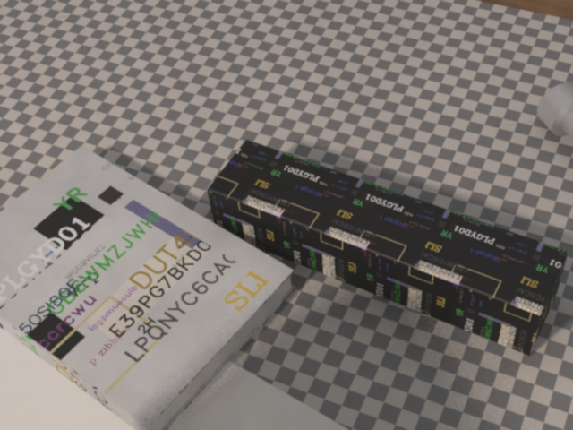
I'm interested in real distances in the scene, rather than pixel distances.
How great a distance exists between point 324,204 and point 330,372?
0.10 m

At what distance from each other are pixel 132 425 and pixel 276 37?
0.33 metres

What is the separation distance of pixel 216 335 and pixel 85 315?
3.00 inches

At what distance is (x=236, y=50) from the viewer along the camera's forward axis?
67.3 cm

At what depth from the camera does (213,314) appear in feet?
1.63

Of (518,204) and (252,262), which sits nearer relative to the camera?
(252,262)

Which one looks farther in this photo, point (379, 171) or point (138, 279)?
point (379, 171)

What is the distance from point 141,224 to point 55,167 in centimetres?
7.9

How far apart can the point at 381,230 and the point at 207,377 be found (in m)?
0.12

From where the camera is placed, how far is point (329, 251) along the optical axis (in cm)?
51.2

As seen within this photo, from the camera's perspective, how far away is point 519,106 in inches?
24.14

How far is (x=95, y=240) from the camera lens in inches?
21.20

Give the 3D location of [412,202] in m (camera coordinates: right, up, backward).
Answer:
(0.071, 0.007, -0.511)

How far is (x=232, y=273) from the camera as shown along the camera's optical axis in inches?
20.28

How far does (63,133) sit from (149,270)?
0.16m

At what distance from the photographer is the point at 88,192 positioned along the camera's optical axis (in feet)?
1.85

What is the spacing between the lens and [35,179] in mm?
601

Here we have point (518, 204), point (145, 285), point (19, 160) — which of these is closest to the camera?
point (145, 285)

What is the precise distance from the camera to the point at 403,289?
1.649ft

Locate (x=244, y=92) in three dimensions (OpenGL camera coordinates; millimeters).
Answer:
(-30, 87, -642)

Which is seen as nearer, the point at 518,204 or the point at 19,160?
the point at 518,204

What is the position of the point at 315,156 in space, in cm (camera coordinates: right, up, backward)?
(1.9, 3.9, -59.7)

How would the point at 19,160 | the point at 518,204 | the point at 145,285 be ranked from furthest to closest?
the point at 19,160, the point at 518,204, the point at 145,285
